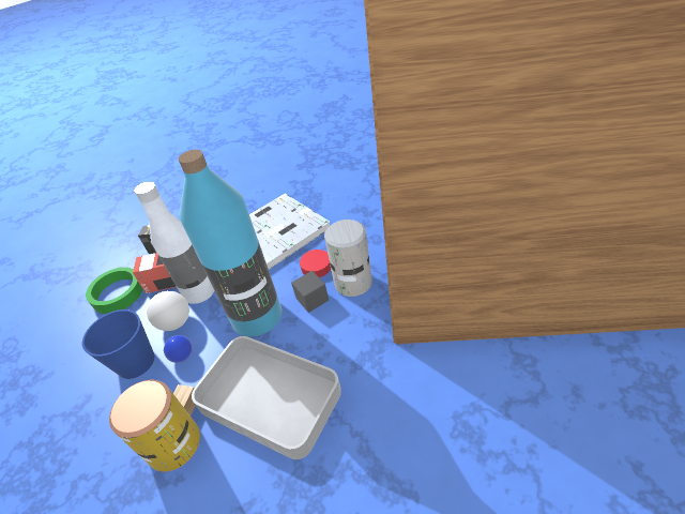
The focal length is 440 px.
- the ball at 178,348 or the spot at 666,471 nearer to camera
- The spot at 666,471
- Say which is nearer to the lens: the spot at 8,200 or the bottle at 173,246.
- The bottle at 173,246
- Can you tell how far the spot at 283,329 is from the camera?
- Approx. 729 mm
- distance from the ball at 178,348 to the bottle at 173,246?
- Approx. 159 mm
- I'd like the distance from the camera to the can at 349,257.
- Approx. 692 mm
